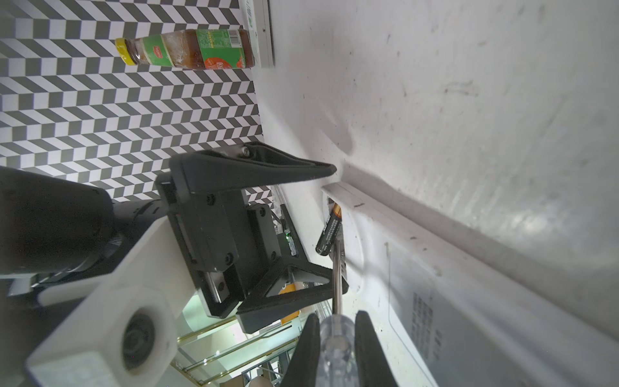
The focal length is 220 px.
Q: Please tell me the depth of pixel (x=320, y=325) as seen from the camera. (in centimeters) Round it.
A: 9 centimeters
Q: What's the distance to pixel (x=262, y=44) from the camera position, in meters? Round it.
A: 0.25 meters
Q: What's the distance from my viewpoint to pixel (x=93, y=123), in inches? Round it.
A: 19 inches
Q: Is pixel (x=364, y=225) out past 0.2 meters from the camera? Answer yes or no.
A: no
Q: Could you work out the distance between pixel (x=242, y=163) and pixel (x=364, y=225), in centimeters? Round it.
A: 7 centimeters
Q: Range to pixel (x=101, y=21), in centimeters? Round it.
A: 40 centimeters
